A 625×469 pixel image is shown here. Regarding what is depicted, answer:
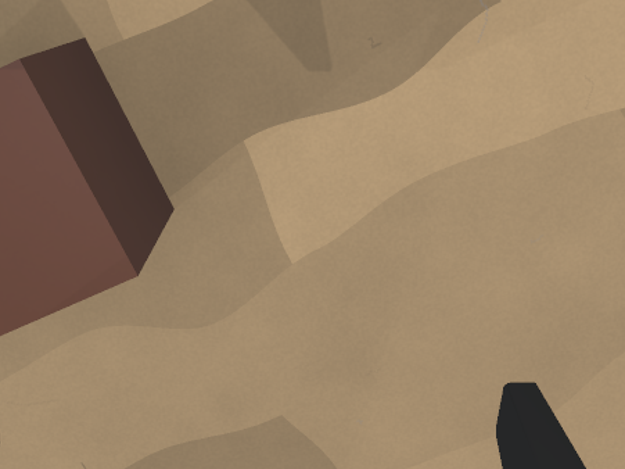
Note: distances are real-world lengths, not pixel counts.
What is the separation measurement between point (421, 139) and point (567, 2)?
1.55 inches

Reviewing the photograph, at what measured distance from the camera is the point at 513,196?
175mm

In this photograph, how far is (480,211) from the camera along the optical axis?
176 millimetres

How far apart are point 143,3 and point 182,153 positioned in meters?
0.031

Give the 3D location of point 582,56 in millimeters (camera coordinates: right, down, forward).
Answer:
(55, -36, 166)

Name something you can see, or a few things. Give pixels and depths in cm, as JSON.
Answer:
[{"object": "block", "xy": [10, 200], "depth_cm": 13.3}]

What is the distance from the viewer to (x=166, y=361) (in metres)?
0.186

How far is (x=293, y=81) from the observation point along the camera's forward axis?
167 millimetres

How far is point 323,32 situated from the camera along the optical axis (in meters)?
0.164

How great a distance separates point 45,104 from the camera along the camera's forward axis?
5.07 inches

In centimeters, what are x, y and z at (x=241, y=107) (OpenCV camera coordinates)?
(-1.5, -2.6, 16.8)

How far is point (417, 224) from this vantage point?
0.176m

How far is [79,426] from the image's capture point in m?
0.191
